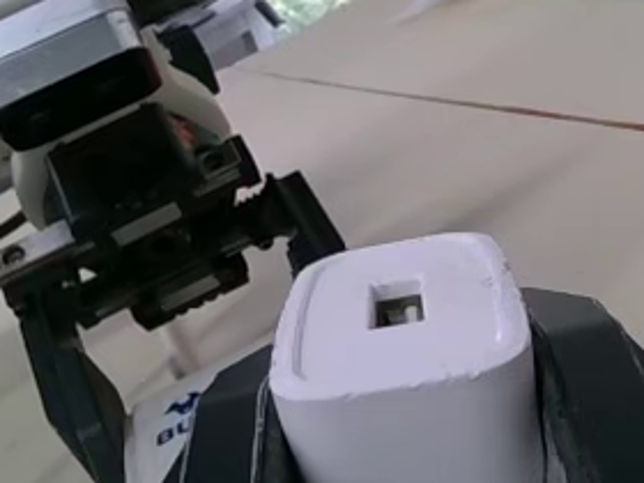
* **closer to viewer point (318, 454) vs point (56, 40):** point (318, 454)
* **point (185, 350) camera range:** 29.0 cm
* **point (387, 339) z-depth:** 7.5 cm
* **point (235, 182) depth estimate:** 24.3 cm
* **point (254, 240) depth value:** 25.8 cm
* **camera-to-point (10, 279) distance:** 22.3 cm
